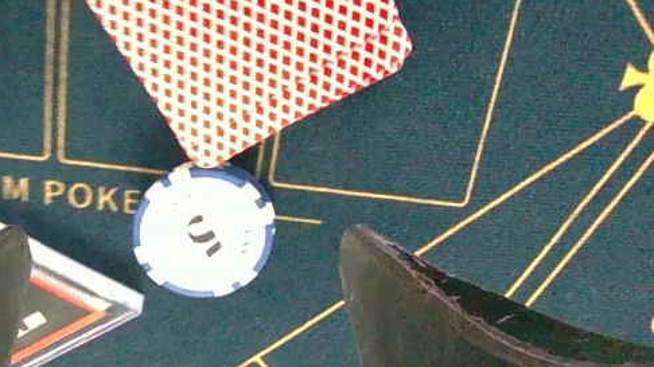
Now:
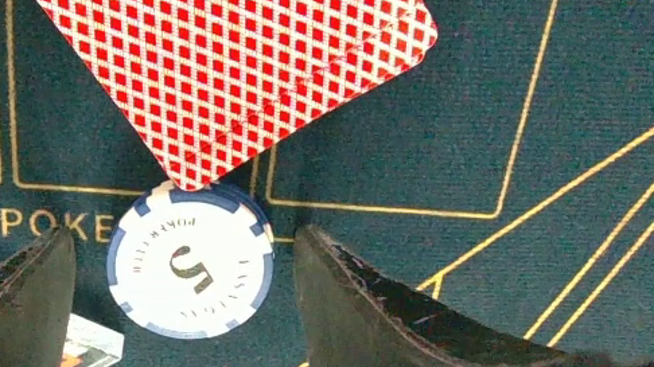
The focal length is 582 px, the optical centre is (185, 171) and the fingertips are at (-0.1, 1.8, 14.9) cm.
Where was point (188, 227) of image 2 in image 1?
[203, 199]
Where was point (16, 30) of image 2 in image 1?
[71, 32]
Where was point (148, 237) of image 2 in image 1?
[169, 206]
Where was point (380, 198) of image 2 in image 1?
[365, 185]
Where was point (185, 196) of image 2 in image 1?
[201, 173]
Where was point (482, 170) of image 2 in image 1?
[452, 164]
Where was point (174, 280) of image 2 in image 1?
[189, 243]
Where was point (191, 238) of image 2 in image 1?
[205, 209]
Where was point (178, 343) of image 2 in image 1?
[189, 301]
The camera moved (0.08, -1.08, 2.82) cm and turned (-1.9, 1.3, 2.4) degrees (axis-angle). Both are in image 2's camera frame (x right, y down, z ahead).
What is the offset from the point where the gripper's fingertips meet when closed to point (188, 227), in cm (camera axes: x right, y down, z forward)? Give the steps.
Match in image 1: (203, 199)
Lens distortion: small
Without the rotation = (203, 199) rotated by (1.9, -1.3, -2.4) degrees = (191, 179)
Parallax in y = 179 − 227 = -48 px
Pixels from centre = 179 − 171 = 8 px
Depth = (focal length × move down − pixels from centre × move ahead) / parallax = (582 × (-1.08) − 8 × 2.82) / (-48) = (-628.56 − 22.56) / (-48) = -651.12 / (-48) = 13.6 cm
Right of the camera = (x − centre x) × depth / focal length = (188 − 185) × 13.6 / 582 = 0.1 cm
Down from the camera = (y − centre y) × depth / focal length = (227 − 171) × 13.6 / 582 = 1.3 cm
From the fingertips = (right, down, depth) − fingertips = (0.1, 1.3, 13.6) − (-0.1, 1.8, 14.9) = (0.2, -0.5, -1.3) cm
Would closing now pinch that exact spot? maybe
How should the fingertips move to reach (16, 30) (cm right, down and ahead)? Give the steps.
Match in image 1: (71, 32)
Lens distortion: small
Without the rotation = (71, 32) rotated by (1.9, -1.3, -2.4) degrees = (50, 16)
Parallax in x = 50 − 16 = 34 px
Pixels from centre = 50 − 185 = -135 px
Depth = (focal length × move right − pixels from centre × move ahead) / parallax = (582 × 0.08 − (-135) × 2.82) / 34 = (46.56 − (-380.7)) / 34 = 427.26 / 34 = 12.6 cm
Right of the camera = (x − centre x) × depth / focal length = (16 − 185) × 12.6 / 582 = -3.7 cm
Down from the camera = (y − centre y) × depth / focal length = (30 − 171) × 12.6 / 582 = -3.1 cm
From the fingertips = (right, down, depth) − fingertips = (-3.7, -3.1, 12.6) − (-0.1, 1.8, 14.9) = (-3.6, -4.9, -2.3) cm
Would closing now pinch that exact spot? no
